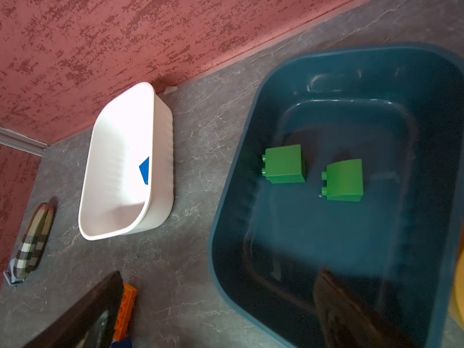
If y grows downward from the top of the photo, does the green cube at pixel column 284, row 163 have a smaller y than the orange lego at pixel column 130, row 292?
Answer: Yes
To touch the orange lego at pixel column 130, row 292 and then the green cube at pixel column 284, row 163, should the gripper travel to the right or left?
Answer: Right
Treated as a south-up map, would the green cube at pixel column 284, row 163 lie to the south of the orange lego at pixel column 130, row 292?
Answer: Yes
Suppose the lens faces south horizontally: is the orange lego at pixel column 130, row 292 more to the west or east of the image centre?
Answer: East
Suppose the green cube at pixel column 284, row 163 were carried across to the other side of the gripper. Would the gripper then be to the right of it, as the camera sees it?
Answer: Yes
